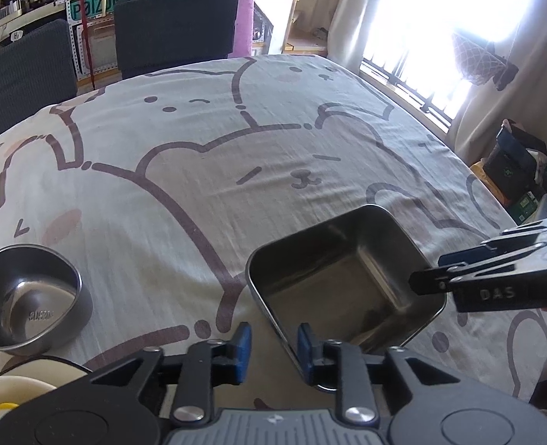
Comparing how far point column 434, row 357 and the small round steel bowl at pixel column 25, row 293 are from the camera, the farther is point column 434, row 357.
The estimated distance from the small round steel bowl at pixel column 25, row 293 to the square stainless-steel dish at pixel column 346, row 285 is 27.8 cm.
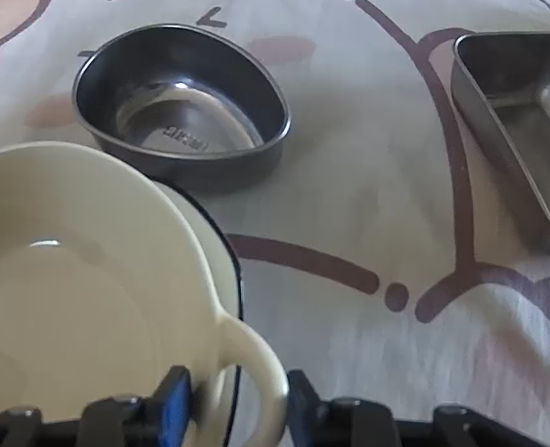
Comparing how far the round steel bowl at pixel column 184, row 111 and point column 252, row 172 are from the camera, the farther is the round steel bowl at pixel column 184, row 111.
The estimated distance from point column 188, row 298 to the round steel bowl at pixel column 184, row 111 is 14.6 cm.
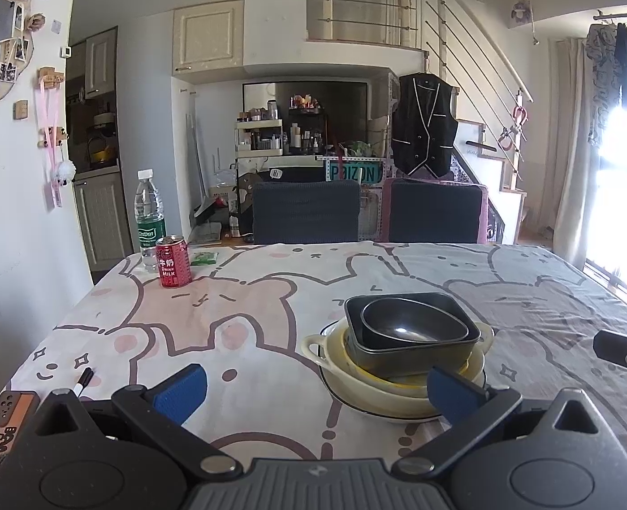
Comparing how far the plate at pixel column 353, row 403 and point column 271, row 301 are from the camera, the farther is point column 271, row 301.
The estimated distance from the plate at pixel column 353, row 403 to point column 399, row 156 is 204.8 cm.
